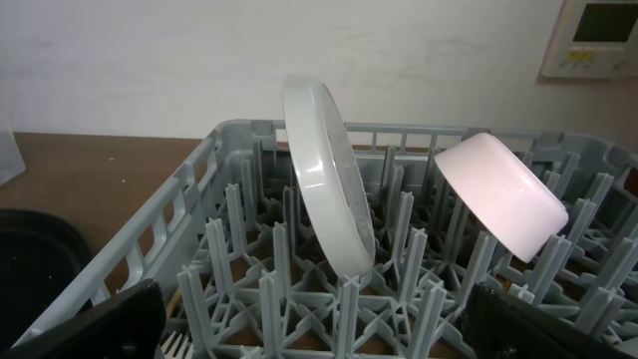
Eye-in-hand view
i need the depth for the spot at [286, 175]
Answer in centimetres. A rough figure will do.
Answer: Its depth is about 46 centimetres.
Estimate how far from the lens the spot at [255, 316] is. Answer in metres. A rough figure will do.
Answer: The camera is 0.27 metres from the spot at [255, 316].
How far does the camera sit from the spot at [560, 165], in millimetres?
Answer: Estimated at 431 millimetres.
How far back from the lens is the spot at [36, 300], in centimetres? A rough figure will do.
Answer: Maybe 29 centimetres.
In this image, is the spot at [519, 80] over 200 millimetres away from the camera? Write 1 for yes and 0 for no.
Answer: 1
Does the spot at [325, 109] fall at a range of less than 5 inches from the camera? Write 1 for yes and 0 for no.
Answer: 0
